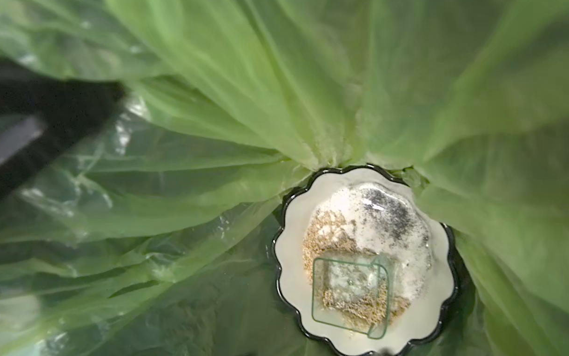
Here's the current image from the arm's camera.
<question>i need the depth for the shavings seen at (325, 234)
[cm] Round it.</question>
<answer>28 centimetres.</answer>
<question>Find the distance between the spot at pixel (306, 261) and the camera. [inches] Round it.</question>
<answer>10 inches.</answer>
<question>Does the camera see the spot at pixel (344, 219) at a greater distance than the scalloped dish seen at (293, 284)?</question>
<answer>Yes.</answer>
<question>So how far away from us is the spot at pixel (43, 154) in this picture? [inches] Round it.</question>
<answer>3 inches.</answer>
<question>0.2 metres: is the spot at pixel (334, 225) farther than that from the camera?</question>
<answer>Yes.</answer>
